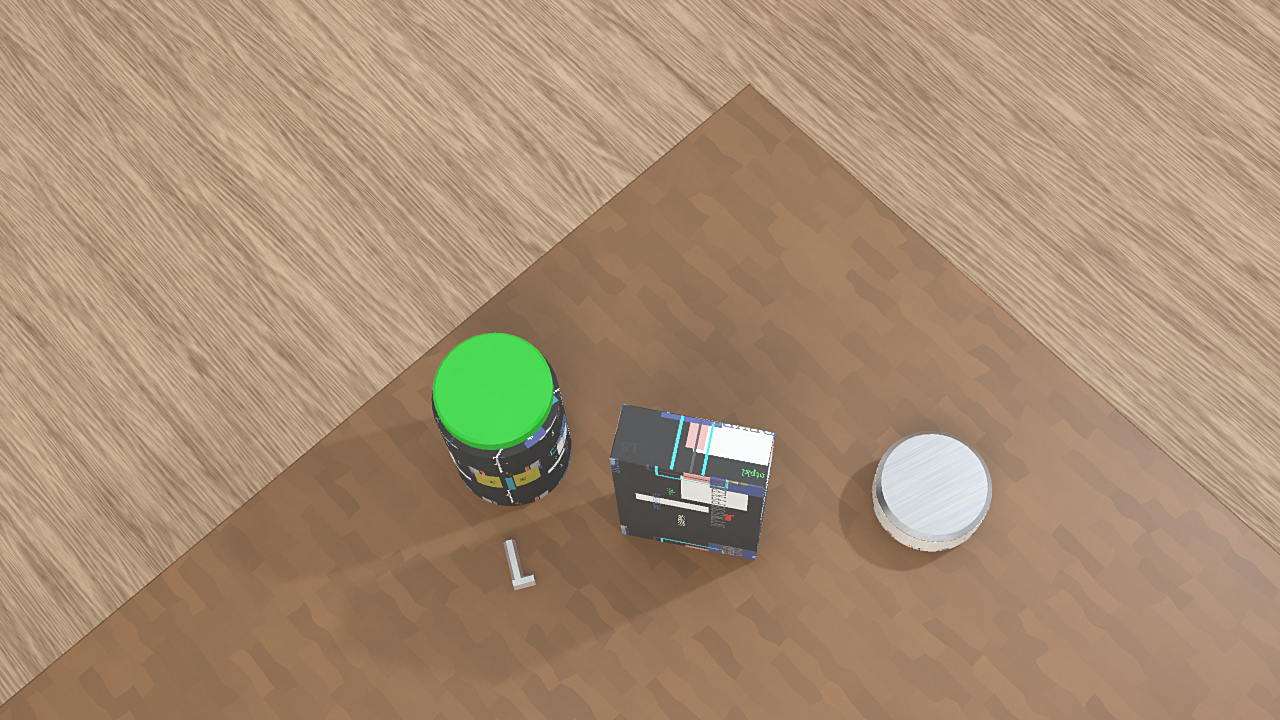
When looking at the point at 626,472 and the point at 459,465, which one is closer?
the point at 626,472

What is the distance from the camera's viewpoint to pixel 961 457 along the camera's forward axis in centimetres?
115.4

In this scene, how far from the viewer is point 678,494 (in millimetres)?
1054

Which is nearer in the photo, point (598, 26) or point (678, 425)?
point (678, 425)

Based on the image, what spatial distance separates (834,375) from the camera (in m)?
1.22

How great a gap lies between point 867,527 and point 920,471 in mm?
60

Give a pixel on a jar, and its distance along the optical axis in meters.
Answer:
(502, 418), 1.067 meters

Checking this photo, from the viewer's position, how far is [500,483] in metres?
1.13

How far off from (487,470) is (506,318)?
0.18 m

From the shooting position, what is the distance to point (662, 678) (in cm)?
113.5

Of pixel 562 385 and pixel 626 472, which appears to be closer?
pixel 626 472

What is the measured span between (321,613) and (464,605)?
106mm

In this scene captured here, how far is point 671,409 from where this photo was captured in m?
1.21

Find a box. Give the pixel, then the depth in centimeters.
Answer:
[691,480], 101.9 centimeters

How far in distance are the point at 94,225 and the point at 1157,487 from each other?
5.303 ft

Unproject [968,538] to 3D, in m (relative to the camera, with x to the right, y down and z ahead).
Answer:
(0.243, 0.132, 1.161)

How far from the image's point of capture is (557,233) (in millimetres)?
2224

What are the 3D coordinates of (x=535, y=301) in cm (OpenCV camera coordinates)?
(-8.3, -4.7, 125.2)

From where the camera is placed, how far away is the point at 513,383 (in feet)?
3.53
